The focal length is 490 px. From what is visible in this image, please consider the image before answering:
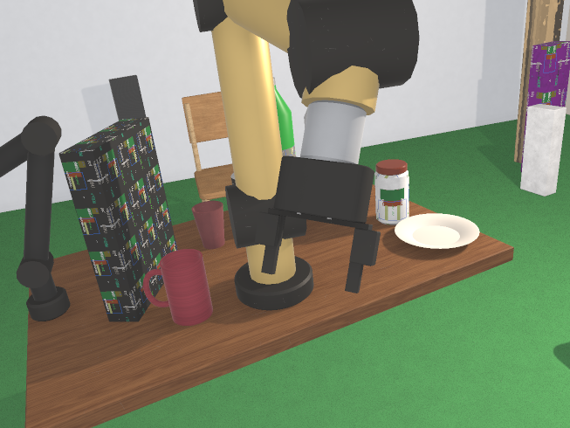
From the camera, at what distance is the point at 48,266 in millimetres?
817

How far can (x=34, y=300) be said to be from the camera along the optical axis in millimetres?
839

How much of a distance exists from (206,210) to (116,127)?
11.35 inches

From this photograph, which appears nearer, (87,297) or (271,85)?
(271,85)

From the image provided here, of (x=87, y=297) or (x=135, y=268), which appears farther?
(x=87, y=297)

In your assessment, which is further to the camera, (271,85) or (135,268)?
(135,268)

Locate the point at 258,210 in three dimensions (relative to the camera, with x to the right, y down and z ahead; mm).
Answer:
(-41, -5, 748)

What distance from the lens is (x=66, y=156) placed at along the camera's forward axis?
27.55 inches

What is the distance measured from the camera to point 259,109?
70.9 cm

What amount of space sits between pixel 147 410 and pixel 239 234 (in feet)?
3.890

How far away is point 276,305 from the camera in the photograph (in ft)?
2.605

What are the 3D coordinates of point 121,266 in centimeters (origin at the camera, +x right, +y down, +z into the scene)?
(-26.1, 8.4, 76.7)

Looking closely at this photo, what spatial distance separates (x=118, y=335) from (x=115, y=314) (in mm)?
44

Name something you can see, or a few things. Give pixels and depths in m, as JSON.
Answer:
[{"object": "box", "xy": [121, 212], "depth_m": 0.768}, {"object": "plate", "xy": [436, 231], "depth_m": 0.993}, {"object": "jar", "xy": [391, 191], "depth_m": 1.012}, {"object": "mug", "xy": [183, 286], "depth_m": 0.756}]

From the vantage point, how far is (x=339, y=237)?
1022mm

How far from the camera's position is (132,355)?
73.1 centimetres

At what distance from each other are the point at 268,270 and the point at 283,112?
608 mm

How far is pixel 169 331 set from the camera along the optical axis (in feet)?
2.548
